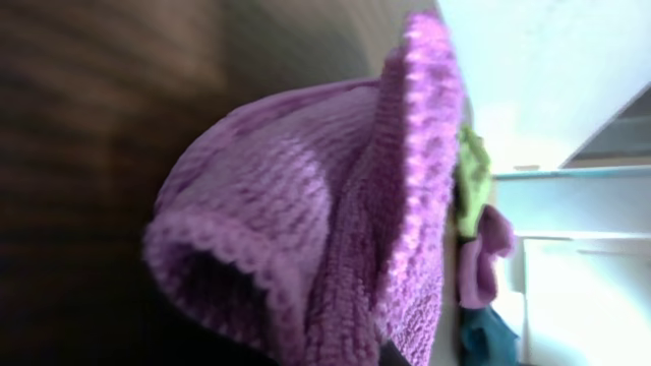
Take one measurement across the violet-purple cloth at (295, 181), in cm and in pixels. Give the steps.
Physical span ≈ 6.4 cm
Edges: (173, 168), (450, 199)
Apparent span = √((450 - 173)² + (199 - 168)²) = 279 px
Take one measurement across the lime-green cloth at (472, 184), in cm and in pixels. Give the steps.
Physical span ≈ 16.1 cm
Edges: (472, 130), (472, 237)
Apparent span = 237 - 130 = 107 px
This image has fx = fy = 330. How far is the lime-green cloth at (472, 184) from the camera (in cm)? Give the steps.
Depth = focal length · physical span / apparent span = 330 · 16.1 / 107 = 49.7 cm
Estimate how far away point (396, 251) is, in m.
0.07
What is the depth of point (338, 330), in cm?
6.1
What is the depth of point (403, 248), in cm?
6.8
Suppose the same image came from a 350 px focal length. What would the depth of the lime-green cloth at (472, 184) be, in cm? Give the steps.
Depth = focal length · physical span / apparent span = 350 · 16.1 / 107 = 52.7 cm
